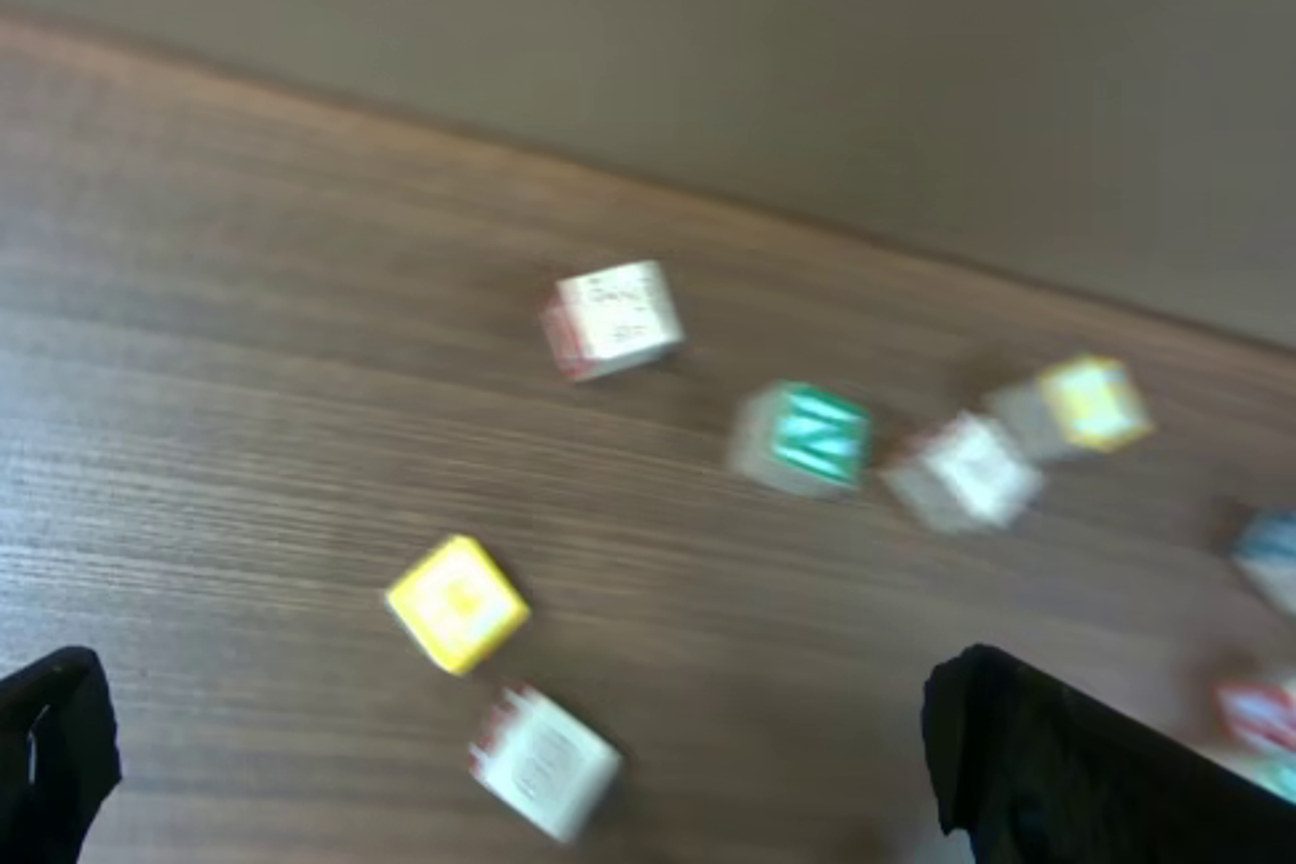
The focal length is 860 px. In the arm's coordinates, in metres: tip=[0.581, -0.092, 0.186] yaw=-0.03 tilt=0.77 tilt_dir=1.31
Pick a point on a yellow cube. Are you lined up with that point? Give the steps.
Yellow cube: at (454, 600)
Where the gripper would land if lowered straight down: (400, 659)
Error right in the picture ~ 0.012 m
Error up in the picture ~ 0.017 m
Picture right, in the arm's axes = (cos(yaw), sin(yaw)) = (cos(-0.03), sin(-0.03)) = (1.000, -0.030)
Picture up, in the arm's axes = (-sin(yaw), cos(yaw)) = (0.030, 1.000)
Move = error right * picture right + error up * picture up = 0.012 * (1.000, -0.030) + 0.017 * (0.030, 1.000) = (0.013, 0.017) m
Goal = tip + move = (0.581, -0.092) + (0.013, 0.017) = (0.594, -0.075) m
Distance to move = sqrt(0.013**2 + 0.017**2) = 0.021 m
Lined up (within 0.02 m)? 0.021 >= 0.02, so no
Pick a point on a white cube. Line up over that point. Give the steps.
White cube: at (613, 324)
Where the gripper would land if lowered straight down: (400, 659)
Error right in the picture ~ 0.063 m
Error up in the picture ~ 0.108 m
Picture right, in the arm's axes = (cos(yaw), sin(yaw)) = (cos(-0.03), sin(-0.03)) = (1.000, -0.030)
Picture up, in the arm's axes = (-sin(yaw), cos(yaw)) = (0.030, 1.000)
Move = error right * picture right + error up * picture up = 0.063 * (1.000, -0.030) + 0.108 * (0.030, 1.000) = (0.066, 0.106) m
Goal = tip + move = (0.581, -0.092) + (0.066, 0.106) = (0.647, 0.014) m
Distance to move = sqrt(0.066**2 + 0.106**2) = 0.125 m
Lined up to begin with (within 0.02 m)? 0.125 >= 0.02, so no
